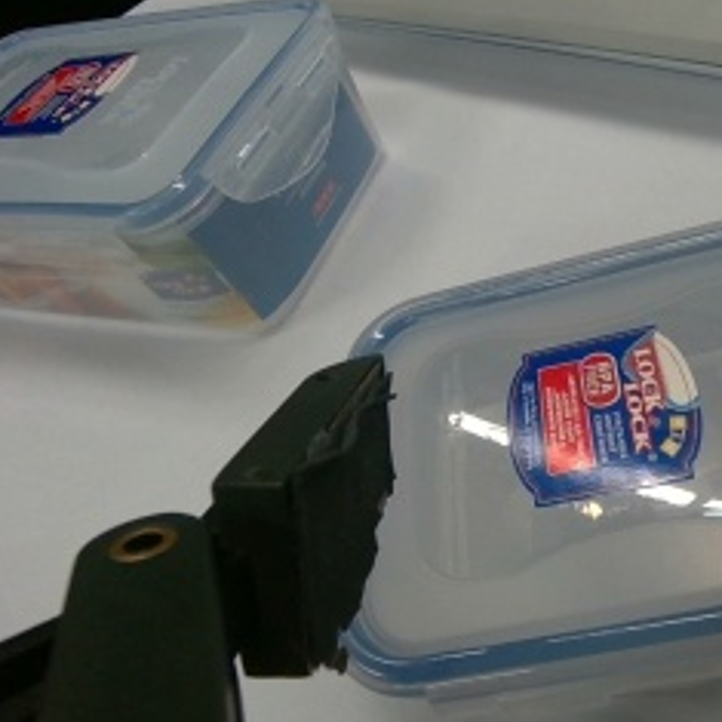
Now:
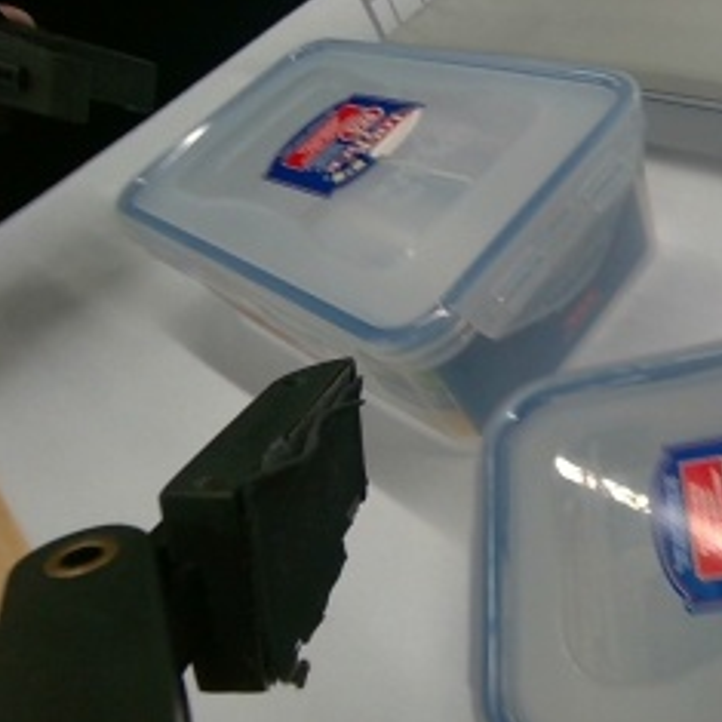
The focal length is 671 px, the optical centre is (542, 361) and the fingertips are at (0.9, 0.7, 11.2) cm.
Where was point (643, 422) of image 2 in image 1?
[506, 335]
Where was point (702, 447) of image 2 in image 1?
[560, 353]
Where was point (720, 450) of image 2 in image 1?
[578, 355]
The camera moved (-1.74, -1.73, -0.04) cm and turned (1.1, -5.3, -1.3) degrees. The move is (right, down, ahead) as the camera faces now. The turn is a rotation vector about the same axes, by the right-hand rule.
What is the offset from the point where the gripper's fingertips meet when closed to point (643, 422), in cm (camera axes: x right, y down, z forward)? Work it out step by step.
Same point in image 1: (506, 335)
Lens distortion: small
With the camera's turn undone = (506, 335) rotated by (-1.1, 5.3, 1.3) degrees = (569, 348)
Parallax in x = 569 − 643 = -74 px
Pixels from centre = 569 − 542 = 27 px
Depth = (focal length × move right − pixels from centre × move ahead) ÷ parallax = (671 × (-1.74) − 27 × (-0.04)) ÷ (-74) = (-1167.54 − (-1.08)) ÷ (-74) = -1166.46 ÷ (-74) = 15.8 cm
Right of the camera = (x − centre x) × depth ÷ focal length = (643 − 542) × 15.8 ÷ 671 = 2.4 cm
Down from the camera = (y − centre y) × depth ÷ focal length = (422 − 361) × 15.8 ÷ 671 = 1.4 cm
Offset = (right, down, depth) − fingertips = (2.4, 1.4, 15.8) − (0.9, 0.7, 11.2) = (1.5, 0.7, 4.6) cm
Is that point where the fingertips would close? no
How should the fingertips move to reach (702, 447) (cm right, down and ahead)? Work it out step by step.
Same point in image 1: (560, 353)
Lens distortion: small
With the camera's turn undone = (560, 353) rotated by (-1.1, 5.3, 1.3) degrees = (622, 367)
Parallax in x = 622 − 702 = -80 px
Pixels from centre = 622 − 542 = 80 px
Depth = (focal length × move right − pixels from centre × move ahead) ÷ parallax = (671 × (-1.74) − 80 × (-0.04)) ÷ (-80) = (-1167.54 − (-3.2)) ÷ (-80) = -1164.34 ÷ (-80) = 14.6 cm
Right of the camera = (x − centre x) × depth ÷ focal length = (702 − 542) × 14.6 ÷ 671 = 3.5 cm
Down from the camera = (y − centre y) × depth ÷ focal length = (447 − 361) × 14.6 ÷ 671 = 1.9 cm
Offset = (right, down, depth) − fingertips = (3.5, 1.9, 14.6) − (0.9, 0.7, 11.2) = (2.6, 1.2, 3.4) cm
Is that point where the fingertips would close? no
